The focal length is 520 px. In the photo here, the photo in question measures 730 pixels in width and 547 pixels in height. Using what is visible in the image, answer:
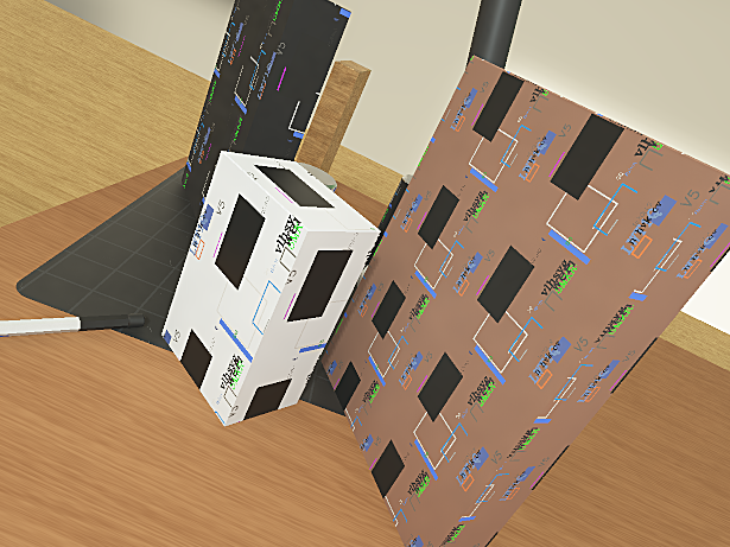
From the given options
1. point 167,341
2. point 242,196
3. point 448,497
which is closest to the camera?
point 448,497

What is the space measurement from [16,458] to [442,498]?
24.9 cm

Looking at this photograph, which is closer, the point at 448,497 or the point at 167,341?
the point at 448,497

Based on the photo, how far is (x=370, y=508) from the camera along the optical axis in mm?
369

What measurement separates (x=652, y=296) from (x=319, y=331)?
0.22 meters

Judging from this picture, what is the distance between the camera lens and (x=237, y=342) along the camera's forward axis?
0.36 m

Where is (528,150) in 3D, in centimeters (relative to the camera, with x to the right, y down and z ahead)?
(9.8, -7.4, 31.2)

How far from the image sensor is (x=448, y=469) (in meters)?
0.33

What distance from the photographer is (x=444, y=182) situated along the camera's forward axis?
1.229 ft

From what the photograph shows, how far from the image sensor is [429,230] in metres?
0.38

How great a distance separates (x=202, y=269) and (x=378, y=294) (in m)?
0.14

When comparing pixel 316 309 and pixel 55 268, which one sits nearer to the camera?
pixel 316 309

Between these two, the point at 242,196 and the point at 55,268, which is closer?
the point at 242,196

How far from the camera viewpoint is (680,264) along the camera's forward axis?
0.25m

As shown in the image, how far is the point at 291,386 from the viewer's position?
1.323 ft

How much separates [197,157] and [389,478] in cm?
45.9

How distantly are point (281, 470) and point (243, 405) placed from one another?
53 millimetres

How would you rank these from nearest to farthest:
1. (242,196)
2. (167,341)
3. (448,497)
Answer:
(448,497)
(242,196)
(167,341)

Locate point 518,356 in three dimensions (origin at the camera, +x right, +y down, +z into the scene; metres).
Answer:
(0.087, 0.047, 0.295)

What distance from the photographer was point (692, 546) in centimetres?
48.8

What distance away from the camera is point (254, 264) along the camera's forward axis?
342mm

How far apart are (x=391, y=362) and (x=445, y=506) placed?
10.9 centimetres

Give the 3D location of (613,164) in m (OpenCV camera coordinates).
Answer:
(0.126, -0.055, 0.263)
